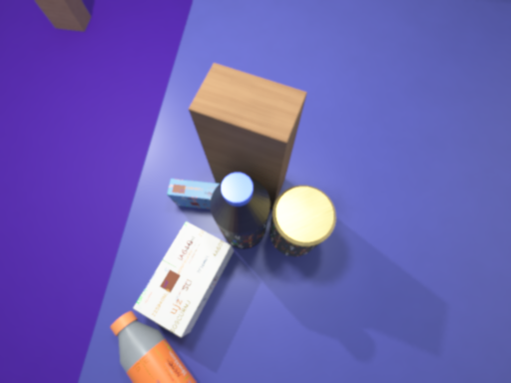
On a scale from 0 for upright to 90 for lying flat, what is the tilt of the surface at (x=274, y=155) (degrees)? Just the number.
0
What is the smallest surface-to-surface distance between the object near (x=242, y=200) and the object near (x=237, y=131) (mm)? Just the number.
7
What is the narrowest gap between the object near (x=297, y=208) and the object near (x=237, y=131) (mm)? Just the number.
9
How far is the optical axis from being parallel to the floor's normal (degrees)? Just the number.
19
